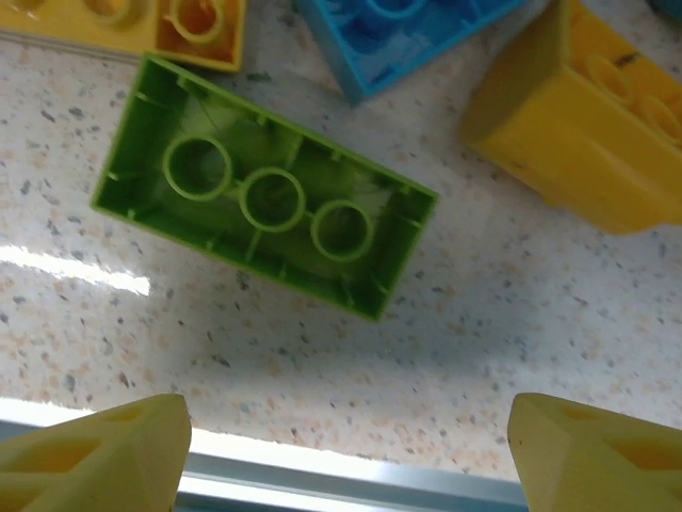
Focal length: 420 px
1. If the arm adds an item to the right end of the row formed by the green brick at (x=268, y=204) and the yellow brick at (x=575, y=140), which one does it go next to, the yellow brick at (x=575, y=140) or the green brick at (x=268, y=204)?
the yellow brick
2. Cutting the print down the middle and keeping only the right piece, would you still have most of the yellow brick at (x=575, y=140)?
yes
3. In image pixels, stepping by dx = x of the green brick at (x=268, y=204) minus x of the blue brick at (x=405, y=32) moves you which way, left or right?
left
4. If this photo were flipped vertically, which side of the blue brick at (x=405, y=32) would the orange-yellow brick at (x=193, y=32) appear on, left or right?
left
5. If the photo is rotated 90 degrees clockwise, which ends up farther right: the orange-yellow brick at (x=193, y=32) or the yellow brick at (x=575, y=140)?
the orange-yellow brick
